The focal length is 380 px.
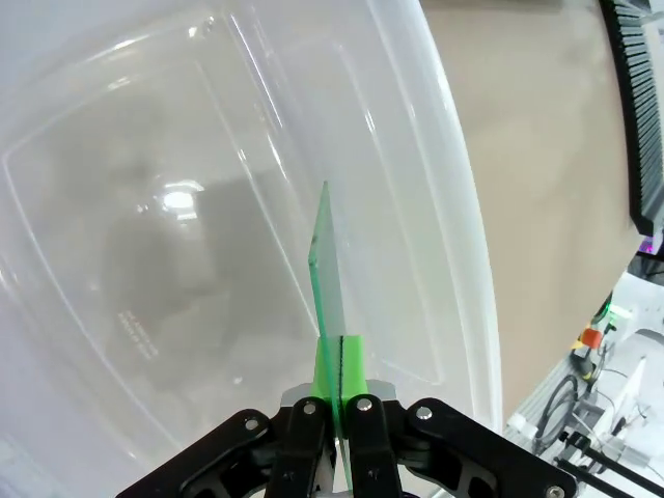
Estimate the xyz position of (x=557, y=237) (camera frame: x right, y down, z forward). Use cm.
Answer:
(24.3, -1.9, 35.5)

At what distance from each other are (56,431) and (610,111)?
65.7 cm

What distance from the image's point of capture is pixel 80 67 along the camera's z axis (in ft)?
0.445

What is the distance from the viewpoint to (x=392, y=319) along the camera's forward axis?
0.754ft

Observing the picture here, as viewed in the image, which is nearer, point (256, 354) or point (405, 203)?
point (405, 203)

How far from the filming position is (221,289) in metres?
0.196

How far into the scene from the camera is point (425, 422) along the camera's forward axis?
0.093m

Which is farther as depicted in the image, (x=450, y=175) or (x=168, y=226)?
(x=168, y=226)

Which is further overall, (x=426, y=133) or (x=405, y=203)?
(x=405, y=203)

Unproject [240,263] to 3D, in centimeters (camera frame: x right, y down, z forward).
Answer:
(-4.9, 0.5, 19.8)

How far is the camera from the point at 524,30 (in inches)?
10.76

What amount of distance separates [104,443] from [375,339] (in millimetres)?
191

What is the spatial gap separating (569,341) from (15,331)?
576mm

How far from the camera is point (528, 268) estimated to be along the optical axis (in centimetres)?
33.6

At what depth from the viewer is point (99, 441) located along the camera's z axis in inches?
6.90

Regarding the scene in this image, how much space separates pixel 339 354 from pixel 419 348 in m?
0.108

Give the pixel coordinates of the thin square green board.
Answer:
(327,279)

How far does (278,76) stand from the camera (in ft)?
0.611
